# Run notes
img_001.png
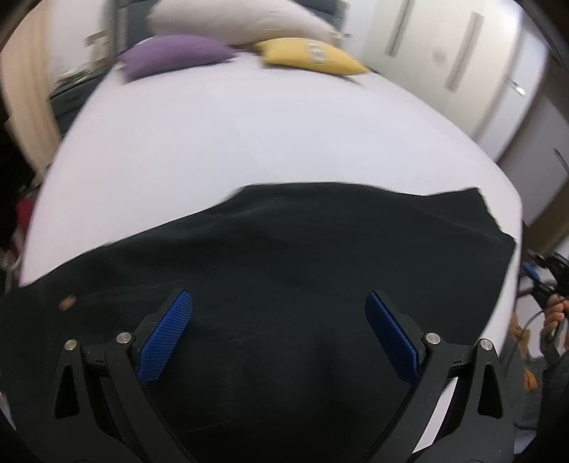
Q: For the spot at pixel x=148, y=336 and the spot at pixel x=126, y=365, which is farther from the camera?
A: Of the spot at pixel x=148, y=336 and the spot at pixel x=126, y=365, the one with the larger depth is the spot at pixel x=148, y=336.
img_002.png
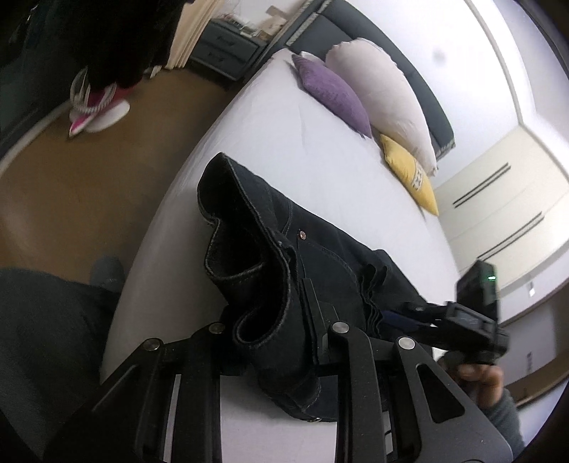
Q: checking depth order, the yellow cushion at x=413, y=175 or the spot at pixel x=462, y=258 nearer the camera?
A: In this photo, of the yellow cushion at x=413, y=175 and the spot at pixel x=462, y=258, the one closer to the camera is the yellow cushion at x=413, y=175.
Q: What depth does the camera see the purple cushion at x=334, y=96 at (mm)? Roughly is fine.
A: The depth of the purple cushion at x=334, y=96 is 755 mm.
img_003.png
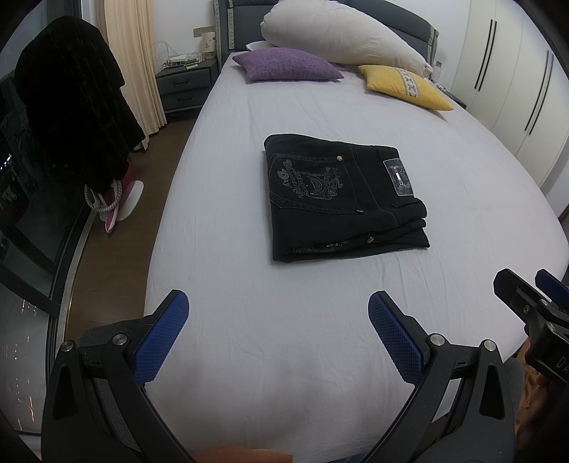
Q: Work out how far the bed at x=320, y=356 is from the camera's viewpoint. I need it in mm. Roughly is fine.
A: As far as I can tell, the bed at x=320, y=356 is 176 mm from the camera.
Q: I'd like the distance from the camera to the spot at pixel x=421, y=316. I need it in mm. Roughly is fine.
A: The spot at pixel x=421, y=316 is at a depth of 198 mm.
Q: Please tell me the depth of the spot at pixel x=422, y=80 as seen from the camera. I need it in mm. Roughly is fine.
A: The camera sees the spot at pixel x=422, y=80 at a depth of 641 mm.
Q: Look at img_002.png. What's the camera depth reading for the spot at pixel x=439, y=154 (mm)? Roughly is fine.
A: The distance between the lens and the spot at pixel x=439, y=154 is 1713 mm.
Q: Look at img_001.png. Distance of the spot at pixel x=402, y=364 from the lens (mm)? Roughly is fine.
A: The spot at pixel x=402, y=364 has a depth from the camera of 68 mm.
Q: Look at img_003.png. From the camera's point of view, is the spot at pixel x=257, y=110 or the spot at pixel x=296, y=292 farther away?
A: Between the spot at pixel x=296, y=292 and the spot at pixel x=257, y=110, the more distant from the lens is the spot at pixel x=257, y=110.
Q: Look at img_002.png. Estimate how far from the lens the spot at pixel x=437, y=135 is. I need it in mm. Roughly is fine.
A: The spot at pixel x=437, y=135 is at a depth of 1566 mm.
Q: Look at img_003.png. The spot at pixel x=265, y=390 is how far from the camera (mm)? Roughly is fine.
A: Looking through the camera, the spot at pixel x=265, y=390 is about 156 mm away.
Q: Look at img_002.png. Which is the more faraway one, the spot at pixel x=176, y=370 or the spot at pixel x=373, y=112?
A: Looking at the spot at pixel x=176, y=370 and the spot at pixel x=373, y=112, the one further back is the spot at pixel x=373, y=112.
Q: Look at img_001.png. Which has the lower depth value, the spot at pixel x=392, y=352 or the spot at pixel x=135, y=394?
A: Weighing the spot at pixel x=392, y=352 against the spot at pixel x=135, y=394 for camera distance, the nearer is the spot at pixel x=135, y=394.
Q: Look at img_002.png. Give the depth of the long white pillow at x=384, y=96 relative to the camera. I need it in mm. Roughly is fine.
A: The long white pillow at x=384, y=96 has a depth from the camera of 963 mm.
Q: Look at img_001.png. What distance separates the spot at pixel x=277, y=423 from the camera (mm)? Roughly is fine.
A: The spot at pixel x=277, y=423 sits 97 mm from the camera.
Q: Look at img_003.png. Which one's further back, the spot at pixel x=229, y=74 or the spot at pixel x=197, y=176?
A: Measured from the camera, the farther of the spot at pixel x=229, y=74 and the spot at pixel x=197, y=176 is the spot at pixel x=229, y=74.
